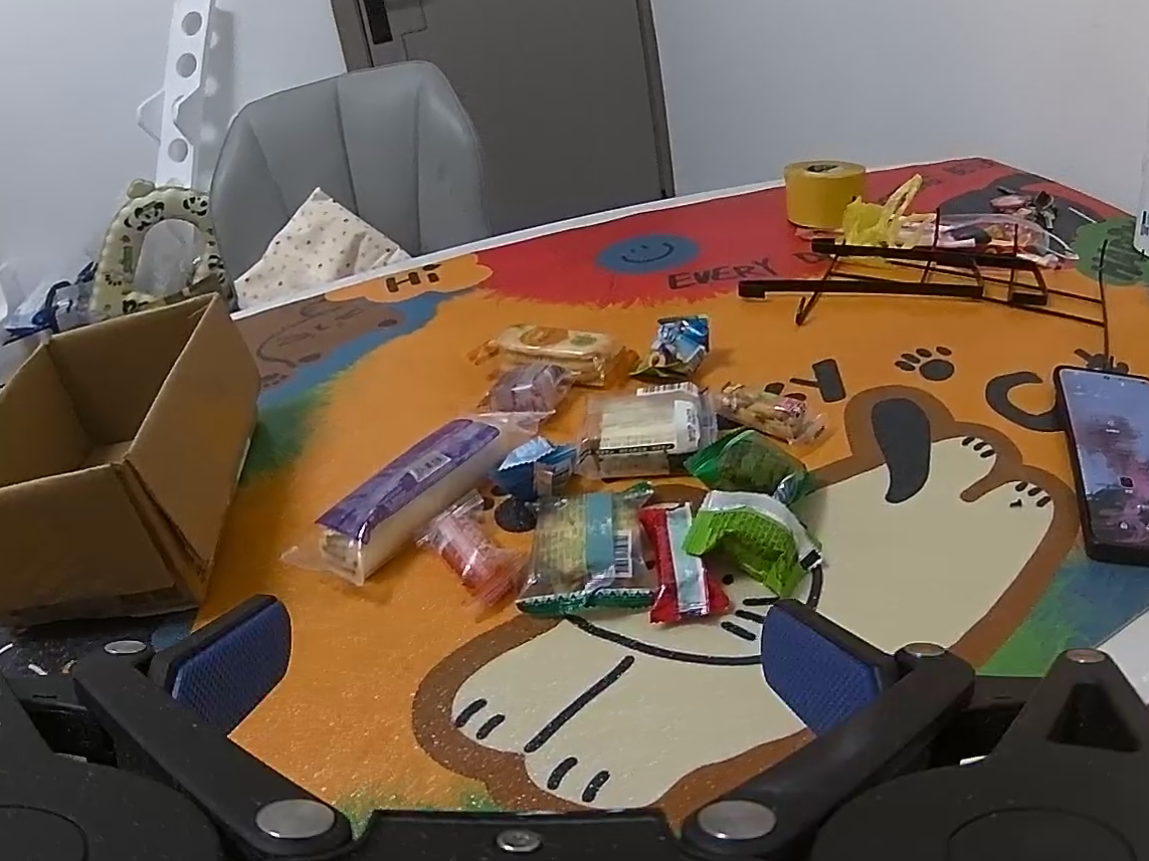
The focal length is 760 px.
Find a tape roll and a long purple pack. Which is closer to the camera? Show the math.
Tape roll: pixel (823, 189), depth ≈ 61.8 cm
Long purple pack: pixel (416, 490), depth ≈ 37.9 cm
Comparison: 37.9 < 61.8
Closer: long purple pack
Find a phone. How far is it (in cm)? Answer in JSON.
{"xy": [1130, 465], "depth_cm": 30.3}
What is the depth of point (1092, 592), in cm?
26.3
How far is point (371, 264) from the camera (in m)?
1.182
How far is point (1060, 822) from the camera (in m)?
0.047
